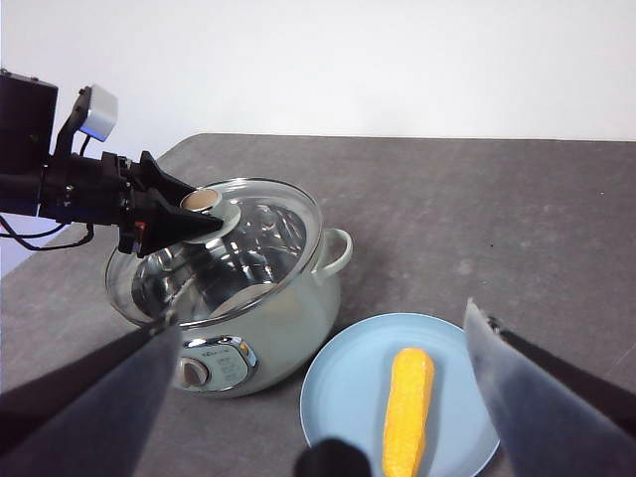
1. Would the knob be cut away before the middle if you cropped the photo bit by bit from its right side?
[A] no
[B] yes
A
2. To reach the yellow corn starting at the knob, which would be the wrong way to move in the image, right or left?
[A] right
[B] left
B
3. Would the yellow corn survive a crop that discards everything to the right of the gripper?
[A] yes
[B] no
B
